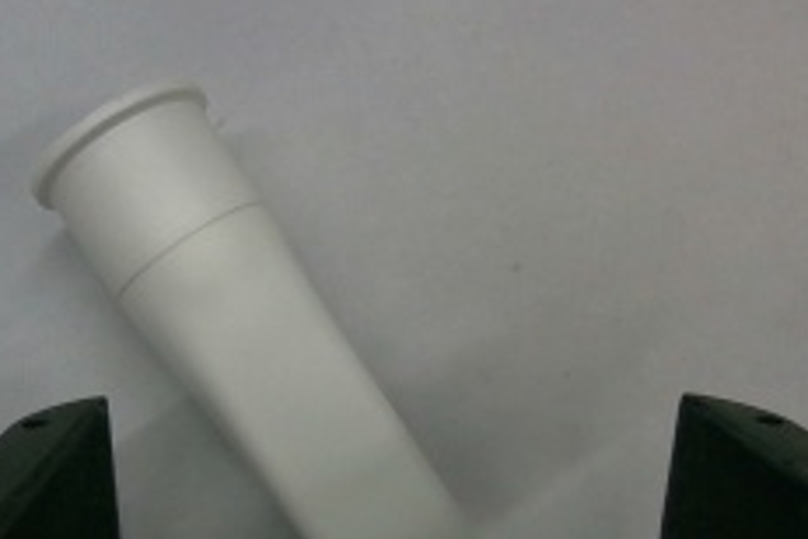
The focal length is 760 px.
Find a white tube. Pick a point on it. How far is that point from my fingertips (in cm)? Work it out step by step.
Where the fingertips would meet: pixel (401, 429), depth ≈ 11.2 cm
White tube: pixel (292, 404), depth ≈ 9.5 cm
Ahead = object depth - fingertip depth = 9.5 - 11.2 = -1.7 cm
Right of the fingertips ≈ -1.5 cm
Down from the fingertips ≈ -0.4 cm
Straight-line distance = √(ahead² + right² + down²) = √((-1.7)² + (-1.5)² + (-0.4)²) = 2.3 cm
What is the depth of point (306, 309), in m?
0.097
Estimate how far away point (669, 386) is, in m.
0.125
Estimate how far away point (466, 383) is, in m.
0.120
